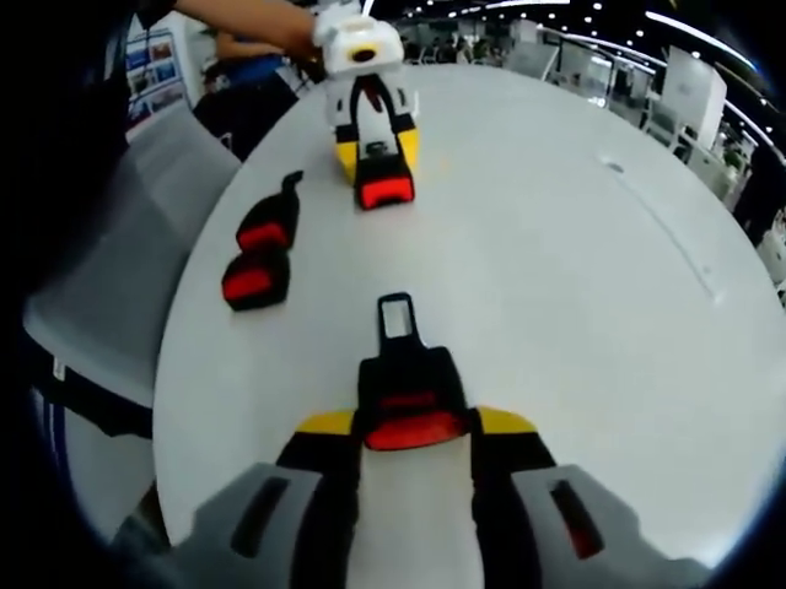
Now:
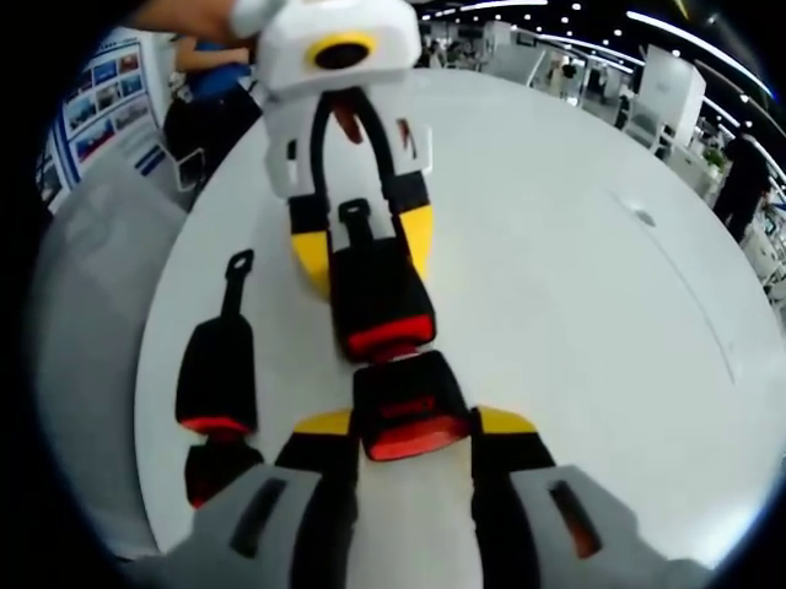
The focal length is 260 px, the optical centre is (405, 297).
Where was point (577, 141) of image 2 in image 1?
[569, 119]
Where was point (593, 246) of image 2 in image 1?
[552, 172]
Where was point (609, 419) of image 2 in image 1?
[554, 261]
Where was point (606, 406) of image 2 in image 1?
[549, 252]
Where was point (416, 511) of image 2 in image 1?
[391, 291]
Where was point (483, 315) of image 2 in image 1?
[452, 194]
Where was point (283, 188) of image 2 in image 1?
[332, 119]
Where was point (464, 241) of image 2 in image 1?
[448, 163]
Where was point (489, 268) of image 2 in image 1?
[462, 175]
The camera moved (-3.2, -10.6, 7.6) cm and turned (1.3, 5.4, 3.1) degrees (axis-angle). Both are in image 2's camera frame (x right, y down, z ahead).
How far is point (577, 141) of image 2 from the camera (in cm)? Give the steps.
Match in image 1: (569, 119)
Lens distortion: too large to triangulate
Depth ≈ 36.8 cm
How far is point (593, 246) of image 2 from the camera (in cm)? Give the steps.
Match in image 1: (552, 172)
Lens distortion: too large to triangulate
Depth ≈ 19.4 cm
